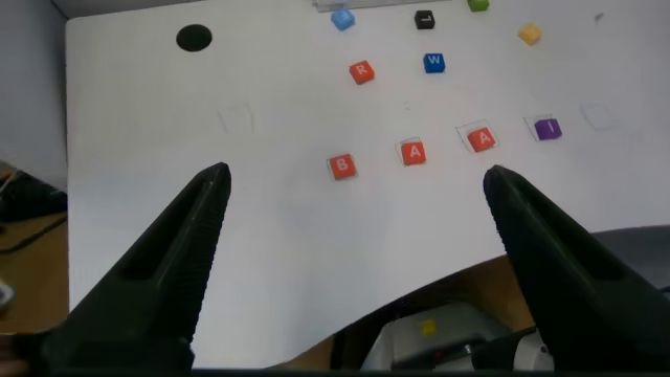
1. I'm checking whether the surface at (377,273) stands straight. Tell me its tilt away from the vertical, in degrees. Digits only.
90
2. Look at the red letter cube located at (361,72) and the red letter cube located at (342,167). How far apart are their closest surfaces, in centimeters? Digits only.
13
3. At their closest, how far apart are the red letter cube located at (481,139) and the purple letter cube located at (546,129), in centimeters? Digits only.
9
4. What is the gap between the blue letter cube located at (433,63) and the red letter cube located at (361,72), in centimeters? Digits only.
9
